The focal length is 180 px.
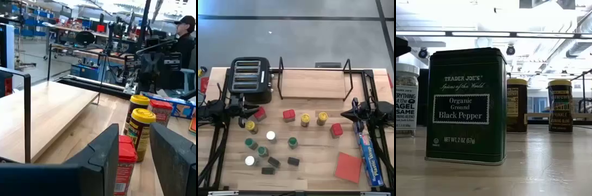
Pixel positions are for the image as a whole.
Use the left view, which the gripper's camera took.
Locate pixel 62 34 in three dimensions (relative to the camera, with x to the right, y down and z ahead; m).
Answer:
(-0.704, -1.272, 3.646)

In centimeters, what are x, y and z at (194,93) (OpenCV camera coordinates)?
(39.9, -1.9, 68.8)

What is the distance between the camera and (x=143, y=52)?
0.548 metres

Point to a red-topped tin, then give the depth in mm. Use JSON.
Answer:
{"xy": [127, 152], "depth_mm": 264}

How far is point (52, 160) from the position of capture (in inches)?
14.03

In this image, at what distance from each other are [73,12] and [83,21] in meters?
0.335

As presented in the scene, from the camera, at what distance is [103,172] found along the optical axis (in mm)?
55

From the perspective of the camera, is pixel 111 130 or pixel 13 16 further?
pixel 13 16

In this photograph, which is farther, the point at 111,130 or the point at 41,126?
the point at 41,126

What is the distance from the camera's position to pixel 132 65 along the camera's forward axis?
58.8 cm

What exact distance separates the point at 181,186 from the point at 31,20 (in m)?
4.321

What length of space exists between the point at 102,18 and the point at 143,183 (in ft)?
11.324

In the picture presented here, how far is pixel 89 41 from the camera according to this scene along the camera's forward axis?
3.061 meters

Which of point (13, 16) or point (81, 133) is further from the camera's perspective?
point (13, 16)

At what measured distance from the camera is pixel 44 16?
12.438 feet

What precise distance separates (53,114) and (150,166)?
25.4 cm

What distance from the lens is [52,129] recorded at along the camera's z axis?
1.241ft

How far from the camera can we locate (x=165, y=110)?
48.5 centimetres
